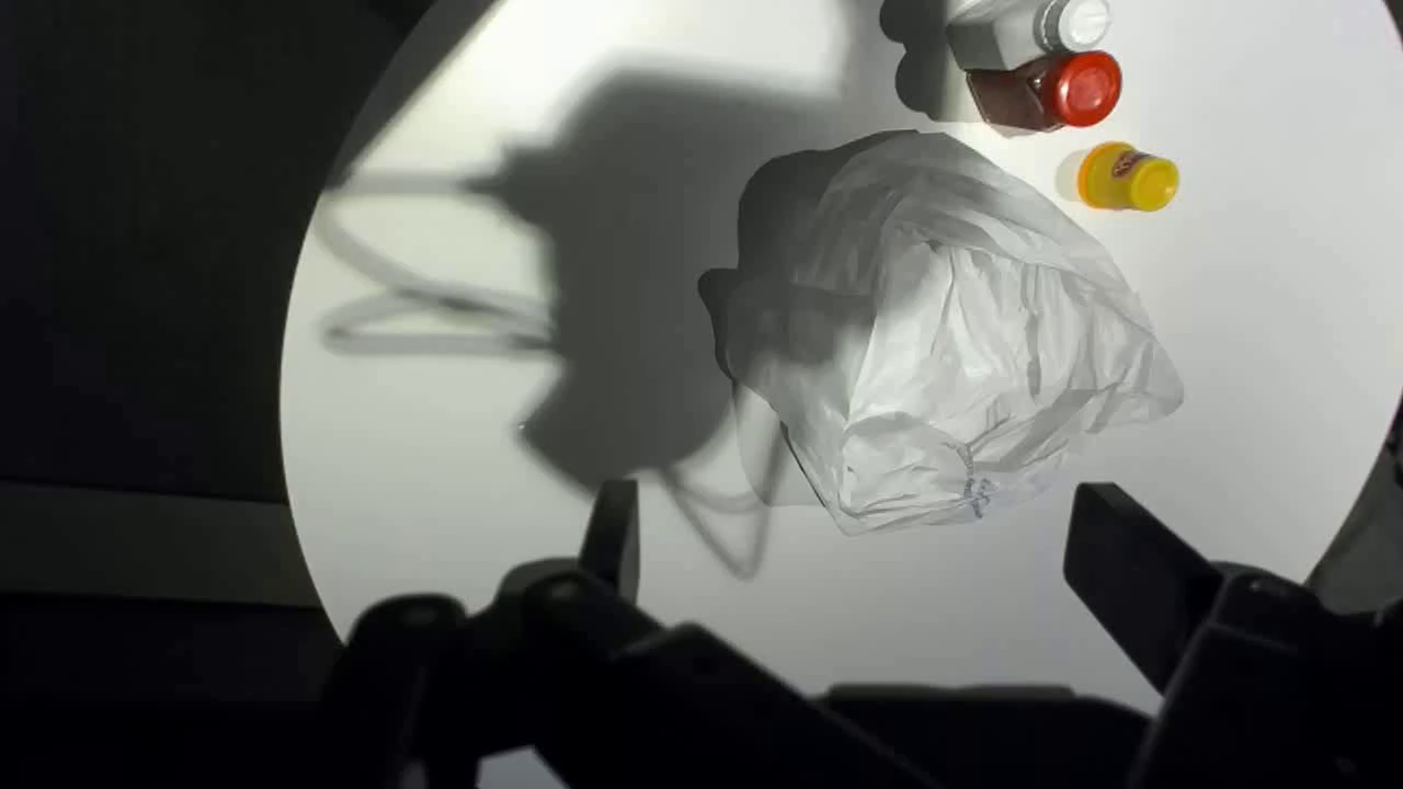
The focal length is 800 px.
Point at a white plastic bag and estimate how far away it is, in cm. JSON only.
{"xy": [933, 324], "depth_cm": 60.9}
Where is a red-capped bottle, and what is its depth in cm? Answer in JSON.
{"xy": [1059, 91], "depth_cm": 49.2}
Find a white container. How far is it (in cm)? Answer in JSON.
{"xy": [1005, 31], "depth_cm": 51.6}
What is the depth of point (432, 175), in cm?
54.4
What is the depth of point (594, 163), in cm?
55.6
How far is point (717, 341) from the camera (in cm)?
62.6
